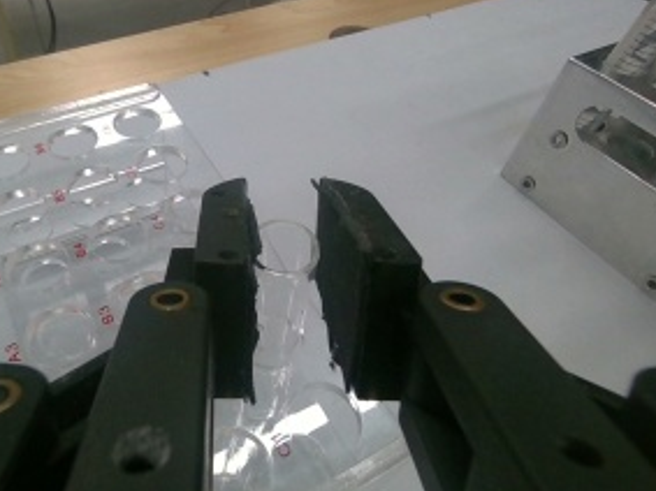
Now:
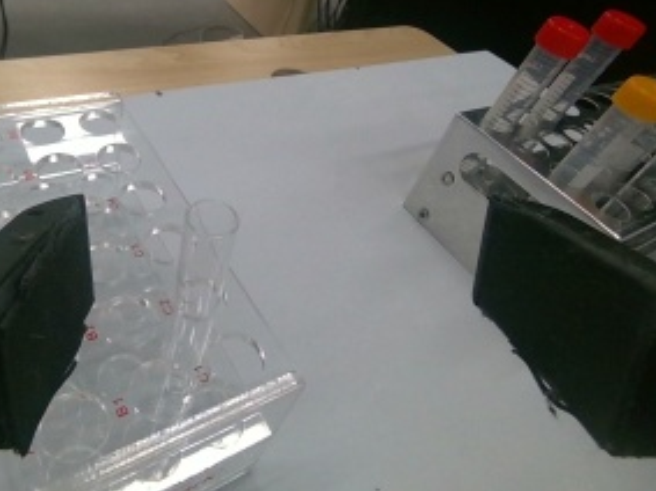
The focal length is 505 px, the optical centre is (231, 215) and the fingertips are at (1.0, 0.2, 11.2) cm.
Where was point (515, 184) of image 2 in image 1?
[653, 137]
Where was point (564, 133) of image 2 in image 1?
out of view
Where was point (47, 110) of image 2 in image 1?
[77, 113]
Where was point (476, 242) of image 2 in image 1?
[604, 214]
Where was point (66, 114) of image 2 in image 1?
[98, 116]
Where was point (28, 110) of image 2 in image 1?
[57, 116]
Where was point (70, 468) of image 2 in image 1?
out of view
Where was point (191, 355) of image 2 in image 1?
[268, 416]
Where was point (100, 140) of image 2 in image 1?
[139, 142]
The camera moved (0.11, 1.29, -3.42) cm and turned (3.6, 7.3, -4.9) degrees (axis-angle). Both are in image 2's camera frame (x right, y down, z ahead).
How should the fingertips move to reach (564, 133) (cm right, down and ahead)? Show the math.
In image 1: out of view, so can't triangulate
Depth ≈ 28.8 cm
Right of the camera ≈ 19.2 cm
Down from the camera ≈ -4.7 cm
From the fingertips = (right, down, depth) − fingertips = (19.2, -4.7, 28.8) − (1.0, 0.2, 11.2) = (18.2, -4.9, 17.6) cm
Would closing now pinch that exact spot? no
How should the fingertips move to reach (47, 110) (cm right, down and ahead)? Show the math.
In image 1: (77, 113)
Lens distortion: small
With the camera's turn undone = (77, 113) rotated by (-3.6, -7.3, 4.9) degrees = (14, 126)
Disparity in x = 14 − 47 = -33 px
Pixels from centre = 14 − 231 = -217 px
Depth = (focal length × move right − pixels from centre × move ahead) / disparity = (505 × 0.11 − (-217) × (-3.42)) / (-33) = (55.55 − 742.14) / (-33) = -686.59 / (-33) = 20.8 cm
Right of the camera = (x − centre x) × depth / focal length = (47 − 231) × 20.8 / 505 = -7.6 cm
Down from the camera = (y − centre y) × depth / focal length = (110 − 215) × 20.8 / 505 = -4.3 cm
From the fingertips = (right, down, depth) − fingertips = (-7.6, -4.3, 20.8) − (1.0, 0.2, 11.2) = (-8.6, -4.5, 9.6) cm
Would closing now pinch that exact spot? no
